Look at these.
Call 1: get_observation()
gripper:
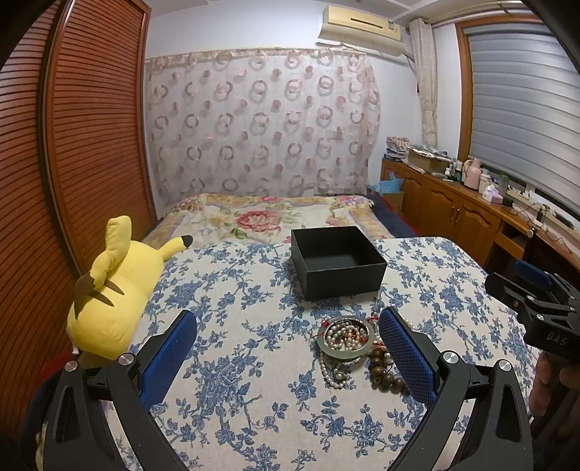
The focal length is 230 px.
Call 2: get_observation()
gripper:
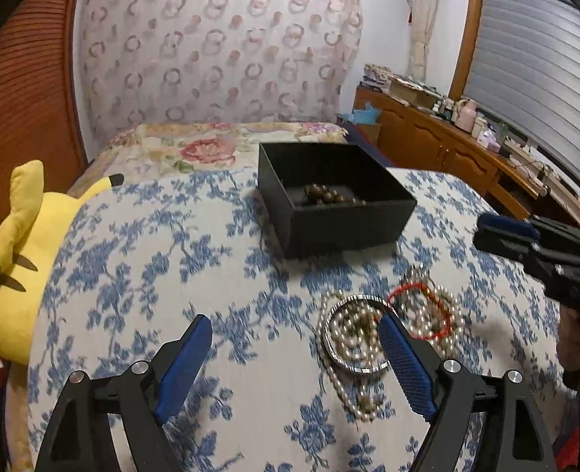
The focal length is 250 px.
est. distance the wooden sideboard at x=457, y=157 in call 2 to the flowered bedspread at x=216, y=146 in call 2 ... 134.6 centimeters
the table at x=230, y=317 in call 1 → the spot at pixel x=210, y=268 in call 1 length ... 13.1 centimeters
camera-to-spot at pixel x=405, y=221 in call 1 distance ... 192.3 centimeters
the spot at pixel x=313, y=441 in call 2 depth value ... 11.1 centimeters
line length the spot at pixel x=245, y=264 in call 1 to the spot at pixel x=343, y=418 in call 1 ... 30.6 centimeters
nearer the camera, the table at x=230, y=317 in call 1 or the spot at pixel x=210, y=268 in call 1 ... the table at x=230, y=317 in call 1
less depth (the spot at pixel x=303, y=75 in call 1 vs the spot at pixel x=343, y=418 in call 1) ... the spot at pixel x=343, y=418 in call 1
